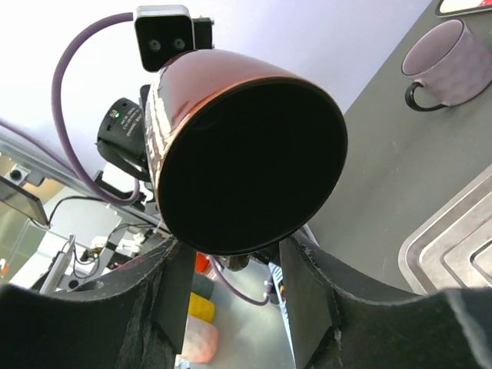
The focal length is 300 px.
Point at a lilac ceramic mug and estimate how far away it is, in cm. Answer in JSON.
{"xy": [448, 63], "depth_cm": 38.8}
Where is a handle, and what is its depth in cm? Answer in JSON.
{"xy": [410, 91], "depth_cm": 42.3}
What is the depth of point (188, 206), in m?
0.116
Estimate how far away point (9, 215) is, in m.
2.690
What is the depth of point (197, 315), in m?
0.723
